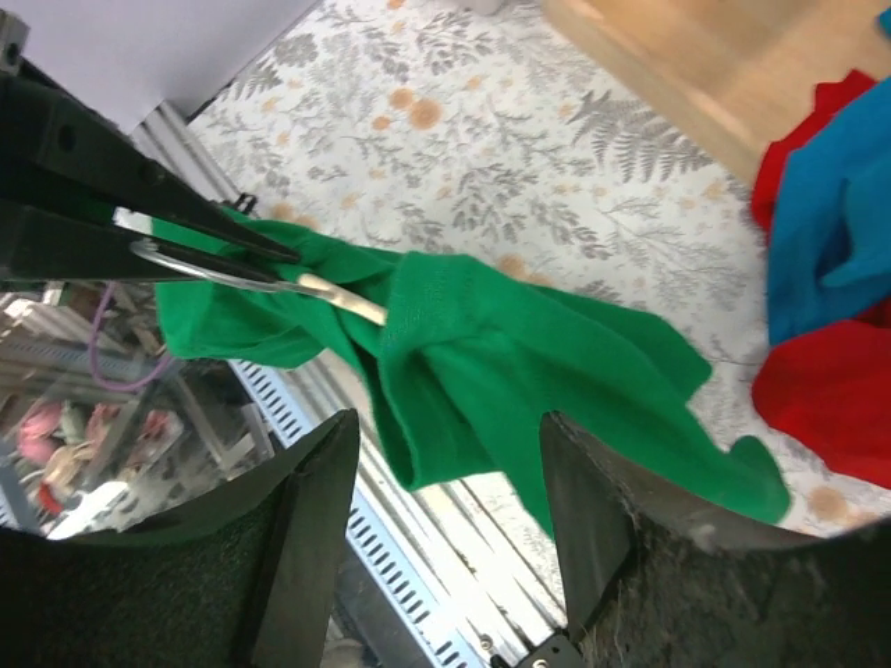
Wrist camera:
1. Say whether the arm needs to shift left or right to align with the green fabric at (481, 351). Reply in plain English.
Horizontally, the green fabric at (481, 351) is offset from the gripper to the right.
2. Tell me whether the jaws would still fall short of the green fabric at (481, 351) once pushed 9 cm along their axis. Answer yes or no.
no
